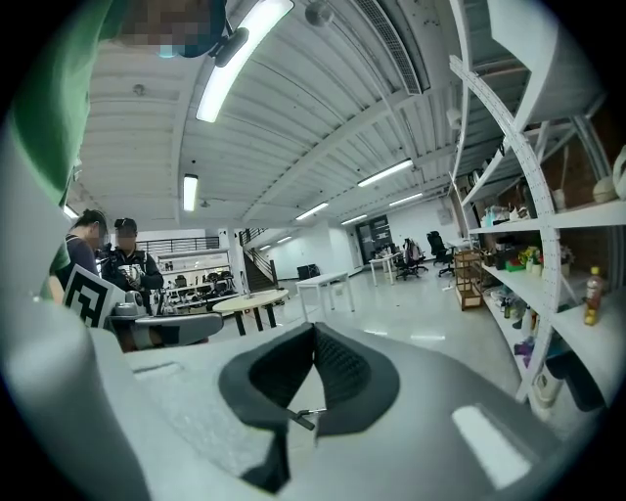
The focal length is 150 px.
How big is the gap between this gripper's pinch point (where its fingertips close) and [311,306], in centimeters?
360.3

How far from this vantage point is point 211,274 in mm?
3291

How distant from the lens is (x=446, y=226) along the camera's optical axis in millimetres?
4532

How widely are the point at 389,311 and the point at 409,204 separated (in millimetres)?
4733

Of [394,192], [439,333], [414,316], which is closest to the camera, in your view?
[439,333]

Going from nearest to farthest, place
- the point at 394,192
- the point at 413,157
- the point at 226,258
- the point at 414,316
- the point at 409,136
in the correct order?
the point at 414,316, the point at 409,136, the point at 413,157, the point at 226,258, the point at 394,192

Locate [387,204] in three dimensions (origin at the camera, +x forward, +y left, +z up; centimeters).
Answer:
(496.2, -269.1, 174.2)

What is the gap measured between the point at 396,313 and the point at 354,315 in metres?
0.709

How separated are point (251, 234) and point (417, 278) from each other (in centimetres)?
610.2

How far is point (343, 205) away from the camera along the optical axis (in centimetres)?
525.4

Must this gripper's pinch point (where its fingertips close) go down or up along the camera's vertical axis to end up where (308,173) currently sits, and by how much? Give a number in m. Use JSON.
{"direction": "up", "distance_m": 1.723}

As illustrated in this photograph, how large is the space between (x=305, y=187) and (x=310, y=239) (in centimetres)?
244.7

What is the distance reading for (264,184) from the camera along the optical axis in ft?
9.716

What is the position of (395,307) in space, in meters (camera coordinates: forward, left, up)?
(2.287, -1.408, -0.981)

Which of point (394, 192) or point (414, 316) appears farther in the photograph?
point (394, 192)

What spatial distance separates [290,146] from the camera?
2050 millimetres

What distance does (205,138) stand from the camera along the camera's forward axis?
4.628 ft

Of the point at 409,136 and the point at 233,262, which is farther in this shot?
the point at 233,262

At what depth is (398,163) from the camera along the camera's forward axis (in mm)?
2361

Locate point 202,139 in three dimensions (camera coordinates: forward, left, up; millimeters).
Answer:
(1403, 1493, 1499)

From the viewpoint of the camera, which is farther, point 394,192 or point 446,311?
point 394,192

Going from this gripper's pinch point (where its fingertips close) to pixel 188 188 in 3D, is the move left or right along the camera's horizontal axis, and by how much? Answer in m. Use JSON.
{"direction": "left", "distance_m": 1.937}

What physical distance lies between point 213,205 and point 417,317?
4788mm

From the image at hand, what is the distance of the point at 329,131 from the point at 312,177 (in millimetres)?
1281

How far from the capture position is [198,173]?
6.488 feet

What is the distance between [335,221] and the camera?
18.774 feet

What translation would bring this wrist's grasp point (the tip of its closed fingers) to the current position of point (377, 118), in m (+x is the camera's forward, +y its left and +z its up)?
(1.341, -0.819, 1.778)
